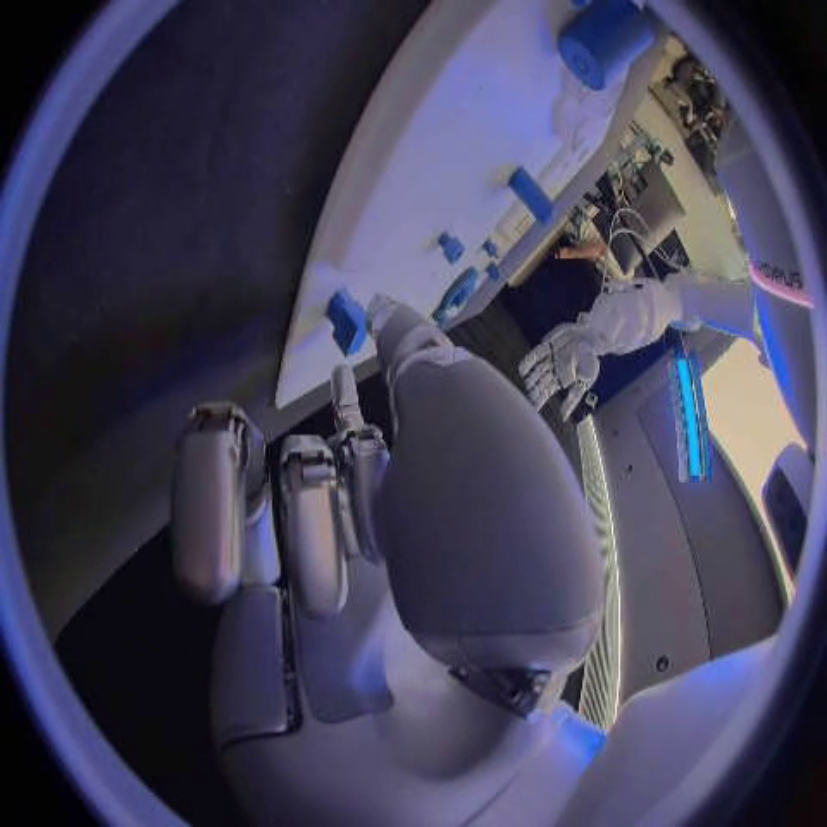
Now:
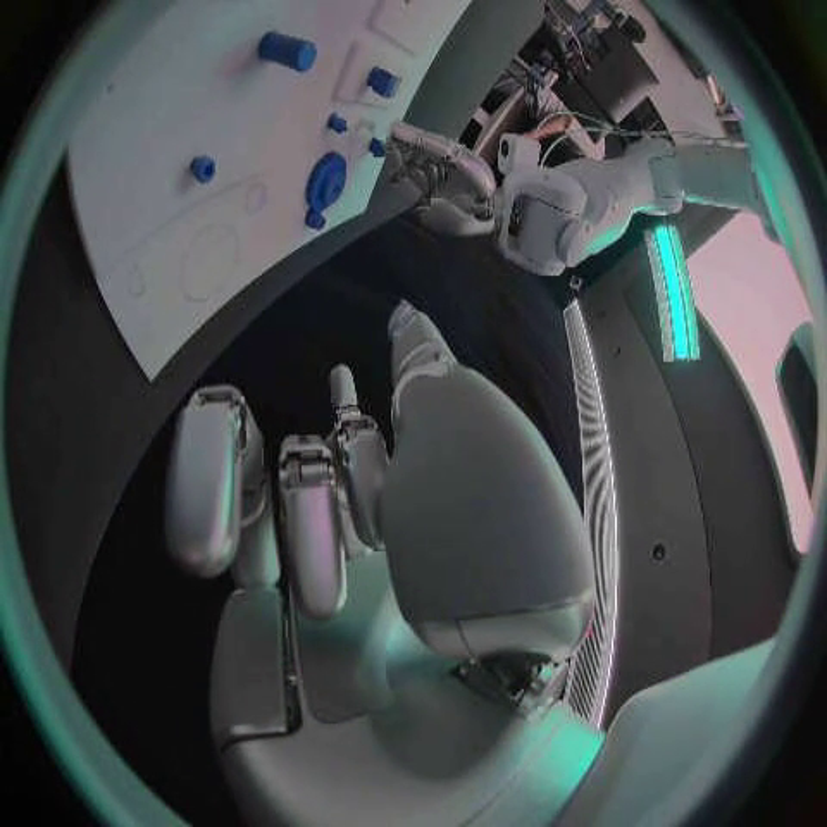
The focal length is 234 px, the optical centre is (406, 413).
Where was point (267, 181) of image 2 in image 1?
[439, 276]
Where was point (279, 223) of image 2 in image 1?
[421, 312]
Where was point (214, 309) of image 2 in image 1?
[351, 368]
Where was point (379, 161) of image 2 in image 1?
[482, 278]
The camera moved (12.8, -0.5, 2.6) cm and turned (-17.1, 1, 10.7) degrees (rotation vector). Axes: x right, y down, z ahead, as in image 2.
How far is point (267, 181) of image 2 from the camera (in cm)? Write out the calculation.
Same point in image 1: (439, 276)
Lens distortion: too large to triangulate
Depth by eye ≈ 14.9 cm
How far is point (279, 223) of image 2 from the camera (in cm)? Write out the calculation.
Same point in image 1: (421, 312)
Lens distortion: too large to triangulate
Depth by eye ≈ 20.3 cm
